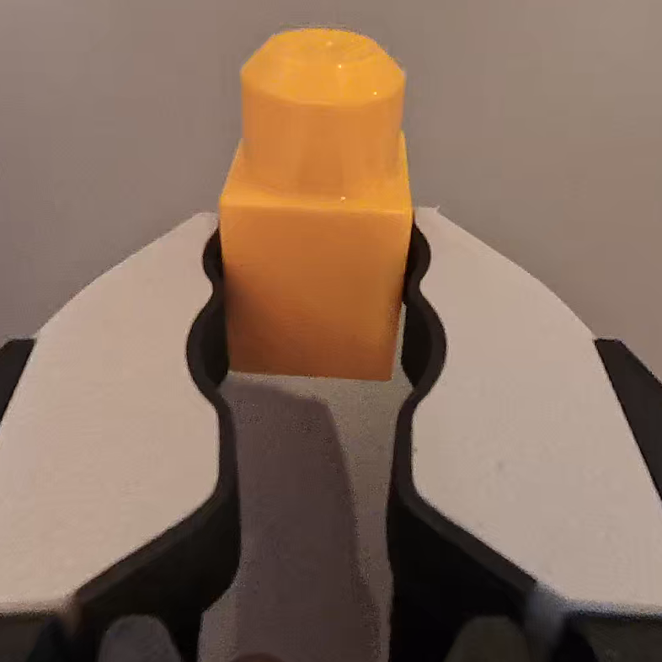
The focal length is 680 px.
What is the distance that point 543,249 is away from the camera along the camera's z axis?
219mm

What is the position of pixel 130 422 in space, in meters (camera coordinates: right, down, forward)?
(-0.024, 0.010, 0.081)

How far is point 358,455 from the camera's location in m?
0.184

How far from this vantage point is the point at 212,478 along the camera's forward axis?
0.075 m

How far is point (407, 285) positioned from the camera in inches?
4.96

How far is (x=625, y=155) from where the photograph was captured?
241 millimetres

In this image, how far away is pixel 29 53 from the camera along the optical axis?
8.12 inches

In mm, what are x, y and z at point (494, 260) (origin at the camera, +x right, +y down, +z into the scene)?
(26, -12, 108)

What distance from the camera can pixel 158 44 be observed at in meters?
0.217

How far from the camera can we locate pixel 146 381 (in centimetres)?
8.6

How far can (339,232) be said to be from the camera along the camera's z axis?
0.356 feet

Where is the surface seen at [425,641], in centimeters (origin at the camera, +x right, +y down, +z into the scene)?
(2.2, 7.3, 17.1)
